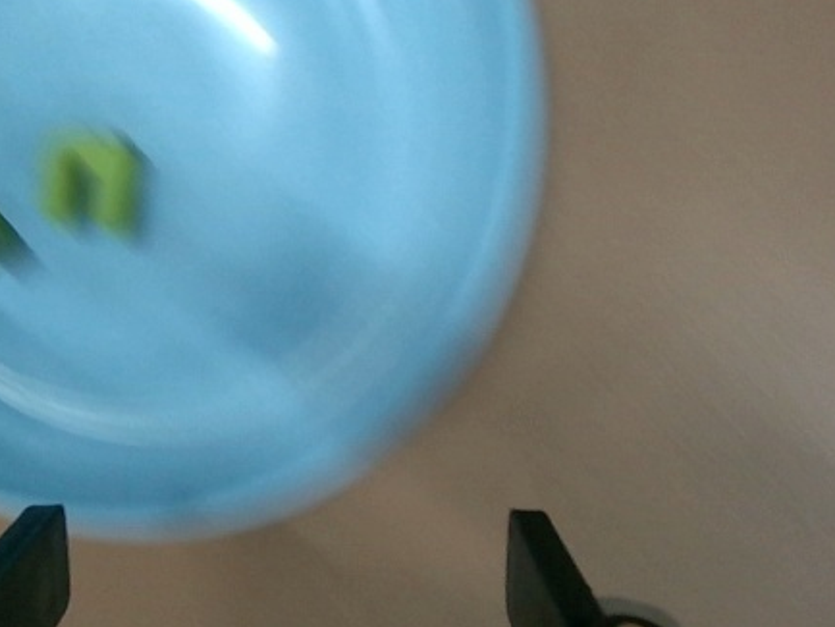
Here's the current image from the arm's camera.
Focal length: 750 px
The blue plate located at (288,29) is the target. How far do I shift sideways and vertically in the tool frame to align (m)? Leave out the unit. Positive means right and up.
(-0.001, 0.118)
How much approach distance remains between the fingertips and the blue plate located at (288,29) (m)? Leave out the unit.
0.025
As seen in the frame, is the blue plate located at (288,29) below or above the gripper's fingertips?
above
